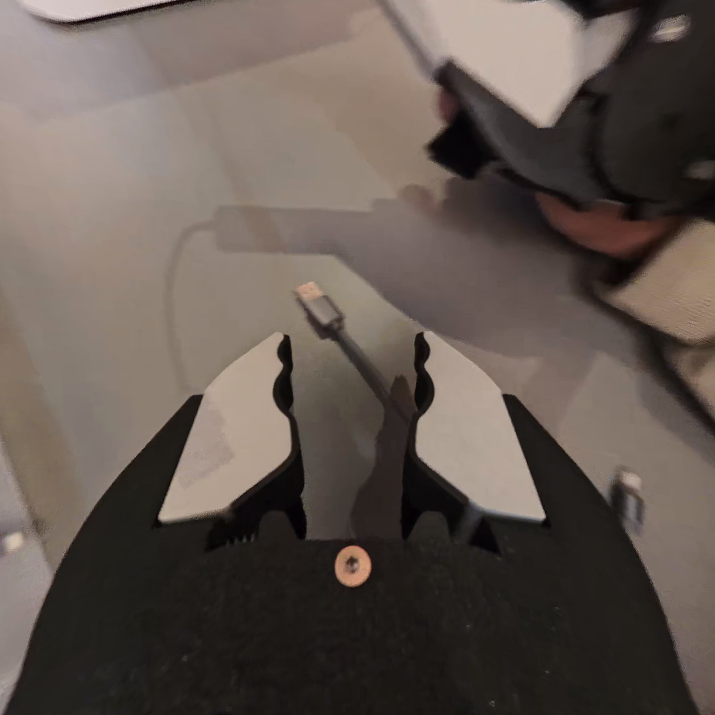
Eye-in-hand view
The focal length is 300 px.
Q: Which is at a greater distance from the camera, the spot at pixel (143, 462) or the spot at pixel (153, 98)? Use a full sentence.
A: In terms of distance to the camera, between the spot at pixel (143, 462) and the spot at pixel (153, 98) the larger belongs to the spot at pixel (153, 98).
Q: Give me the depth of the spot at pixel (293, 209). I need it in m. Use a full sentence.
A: The spot at pixel (293, 209) is at a depth of 0.186 meters.
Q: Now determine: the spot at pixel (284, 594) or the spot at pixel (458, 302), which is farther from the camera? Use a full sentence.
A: Comparing the spot at pixel (284, 594) with the spot at pixel (458, 302), the object at greater depth is the spot at pixel (458, 302).
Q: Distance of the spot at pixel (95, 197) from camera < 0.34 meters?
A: yes
